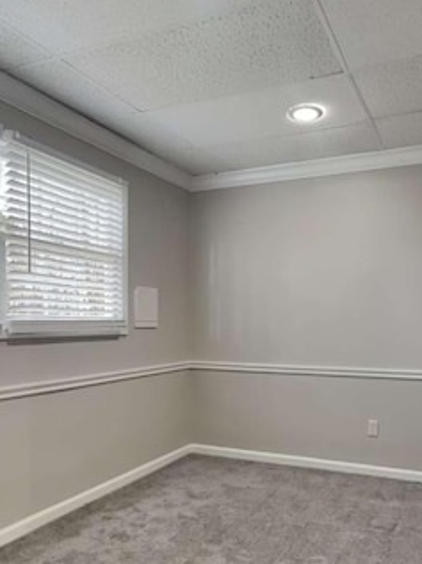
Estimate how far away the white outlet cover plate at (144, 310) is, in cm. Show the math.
Endpoints: (146, 286), (146, 329)
Physical size ≈ 32.4 cm
Size in pixels = 329 - 286 = 43 px
Focal length ≈ 460 px
Depth = focal length × physical size / size in pixels = 460 × 32.4 / 43 = 346.6 cm
